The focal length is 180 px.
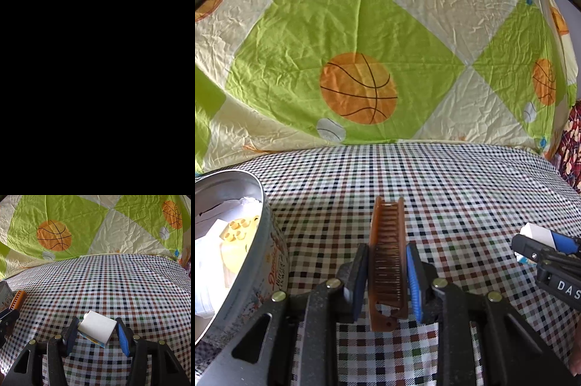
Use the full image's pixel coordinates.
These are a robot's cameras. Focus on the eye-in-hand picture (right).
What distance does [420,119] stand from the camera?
38.3cm

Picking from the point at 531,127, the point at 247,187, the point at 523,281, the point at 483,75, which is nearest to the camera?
the point at 523,281

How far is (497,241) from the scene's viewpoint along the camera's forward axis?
0.605 feet

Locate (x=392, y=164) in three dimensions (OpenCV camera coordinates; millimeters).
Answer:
(7, -52, 329)

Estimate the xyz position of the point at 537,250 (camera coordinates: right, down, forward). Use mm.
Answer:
(131, 48, 112)

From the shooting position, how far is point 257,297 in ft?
0.278

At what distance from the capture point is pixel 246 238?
122 mm

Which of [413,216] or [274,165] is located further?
[274,165]

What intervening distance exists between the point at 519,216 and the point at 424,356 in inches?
9.22

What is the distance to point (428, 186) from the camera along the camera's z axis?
275mm

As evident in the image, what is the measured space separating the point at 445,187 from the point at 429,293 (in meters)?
0.223

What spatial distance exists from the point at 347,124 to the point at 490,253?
351 mm

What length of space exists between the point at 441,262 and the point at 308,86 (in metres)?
0.366

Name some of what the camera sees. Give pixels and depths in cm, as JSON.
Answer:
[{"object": "brown comb", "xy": [388, 258], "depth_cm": 11.0}]

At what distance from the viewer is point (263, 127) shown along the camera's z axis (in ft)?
1.055

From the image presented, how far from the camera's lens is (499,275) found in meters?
0.148

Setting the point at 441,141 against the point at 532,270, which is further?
the point at 441,141

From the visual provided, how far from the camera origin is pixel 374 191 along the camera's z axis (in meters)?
0.259
